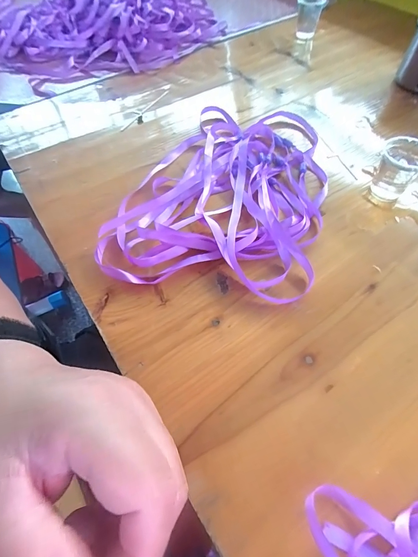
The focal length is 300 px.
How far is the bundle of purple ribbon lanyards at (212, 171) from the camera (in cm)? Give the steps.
Endpoints: (101, 226), (322, 226)
Physical size ≈ 25.3 cm
Size in the image = 322 − 101 = 221 px
Depth = focal length × physical size / size in the image = 300 × 25.3 / 221 = 34.3 cm
